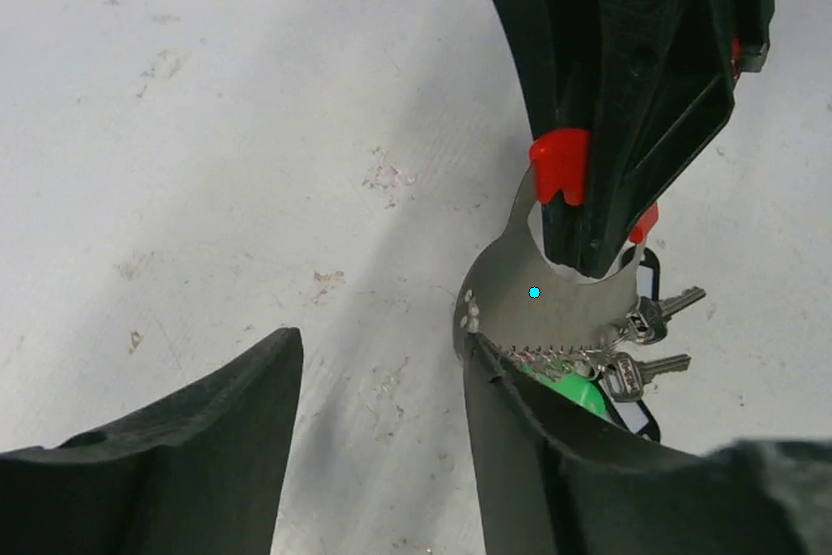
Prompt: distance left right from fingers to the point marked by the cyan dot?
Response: Should be 6 cm right.

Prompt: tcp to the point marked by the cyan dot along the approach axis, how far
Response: 5 cm ahead.

